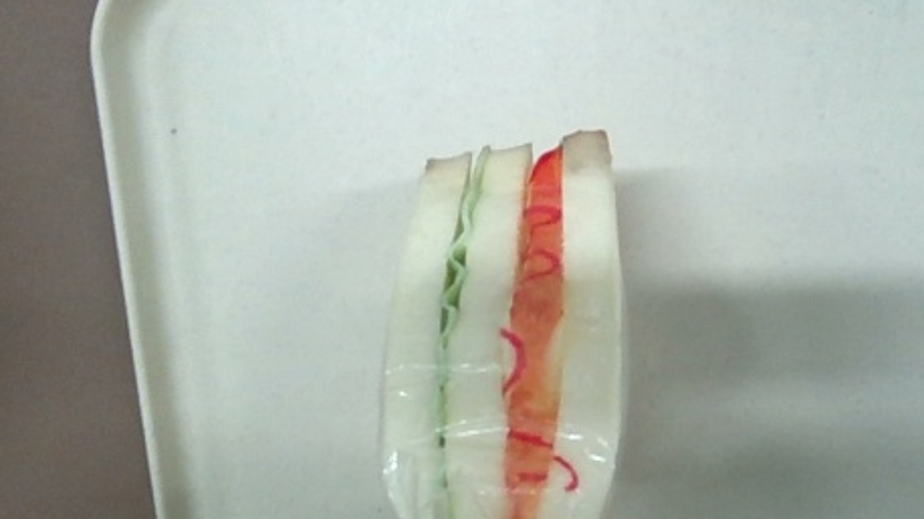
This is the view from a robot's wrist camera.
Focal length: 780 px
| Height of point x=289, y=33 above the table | 0 millimeters |
